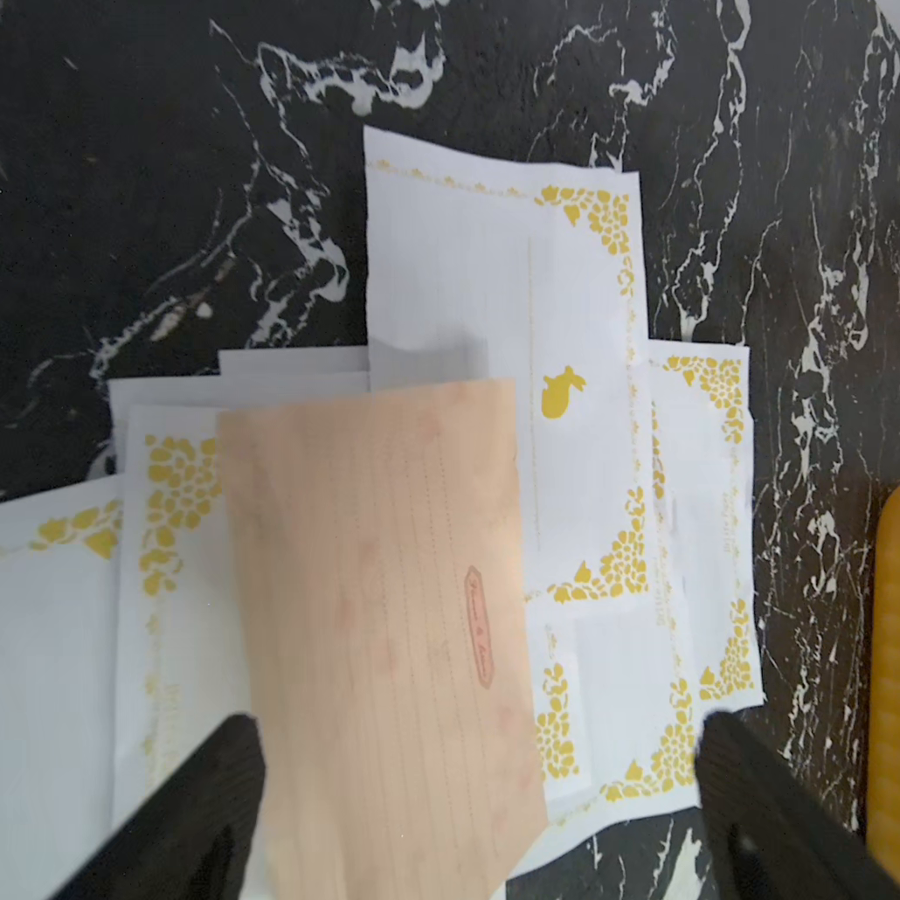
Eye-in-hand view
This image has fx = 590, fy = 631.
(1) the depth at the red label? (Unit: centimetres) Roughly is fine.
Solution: approx. 18 centimeters
